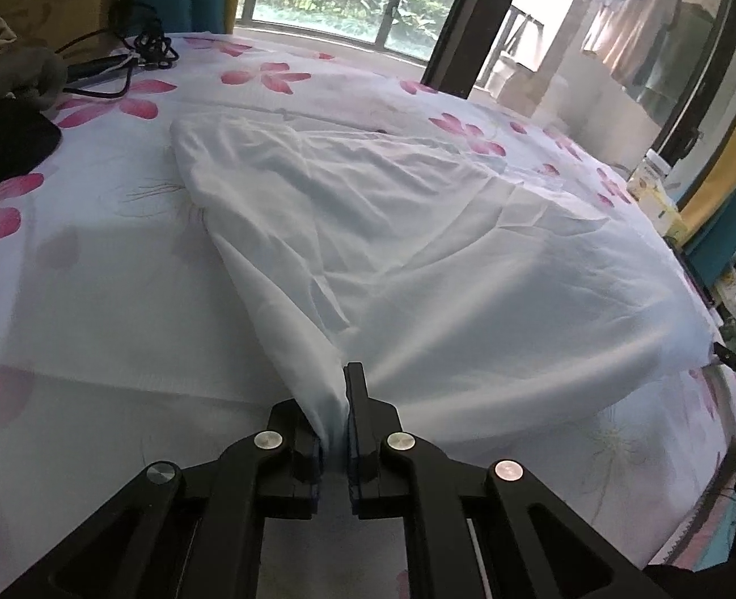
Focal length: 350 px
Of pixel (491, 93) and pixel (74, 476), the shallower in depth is pixel (74, 476).
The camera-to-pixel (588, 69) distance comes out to 1.56 metres.
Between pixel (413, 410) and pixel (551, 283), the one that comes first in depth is pixel (413, 410).
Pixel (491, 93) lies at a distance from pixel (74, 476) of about 2.34 metres.
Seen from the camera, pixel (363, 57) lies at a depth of 1.54 metres.
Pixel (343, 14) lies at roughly 1.39 metres from the camera.
